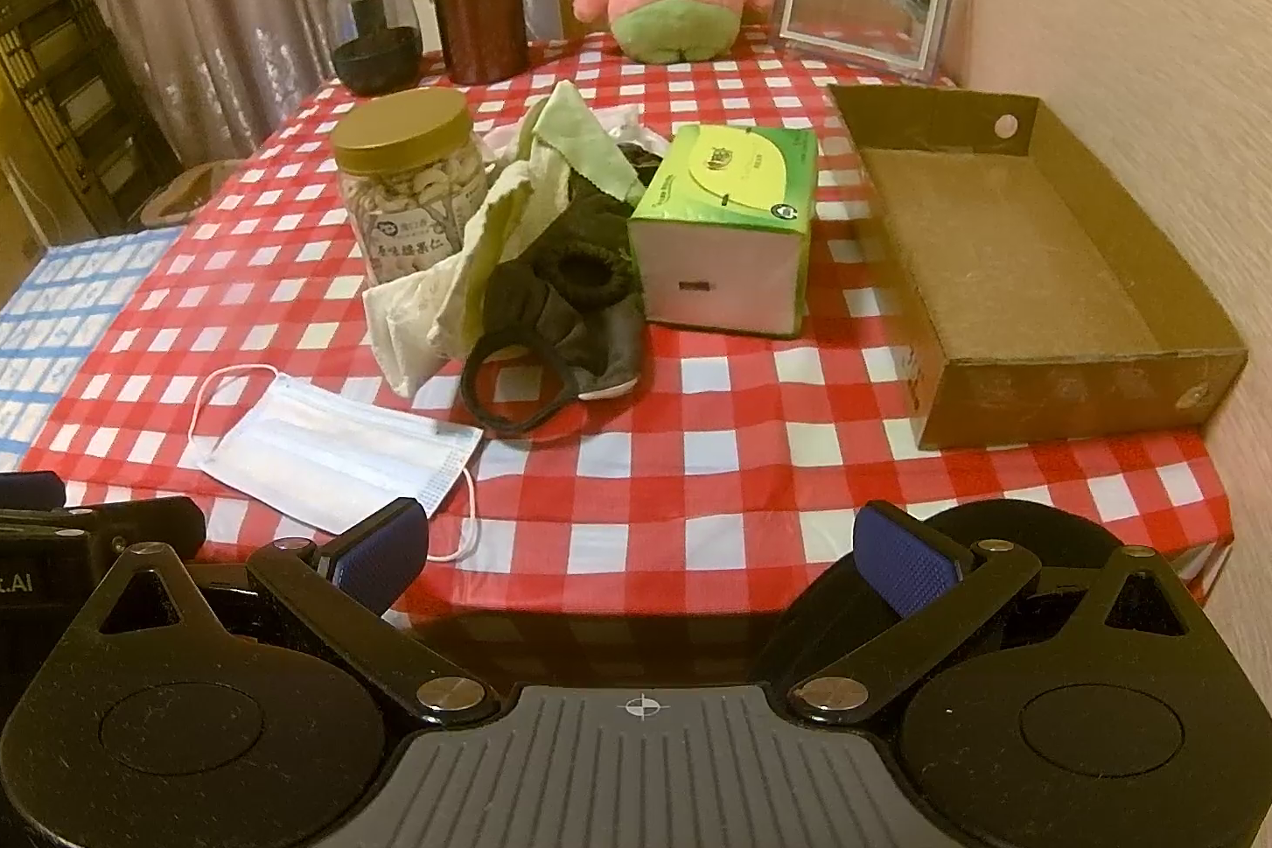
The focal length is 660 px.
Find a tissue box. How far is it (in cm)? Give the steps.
Position in the image: (731, 225)
Endpoints: (631, 219), (810, 236)
Size in pixels = sqrt((810 - 631)**2 + (236 - 219)**2) = 180 px
Actual size ~ 9.6 cm
Distance = focal length * actual size / size in pixels = 660 * 9.6 / 180 = 35.2 cm
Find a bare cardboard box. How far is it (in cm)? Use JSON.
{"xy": [1072, 391], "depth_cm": 27.7}
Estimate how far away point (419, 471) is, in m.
0.328
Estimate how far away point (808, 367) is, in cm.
36.5
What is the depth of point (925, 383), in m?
0.303
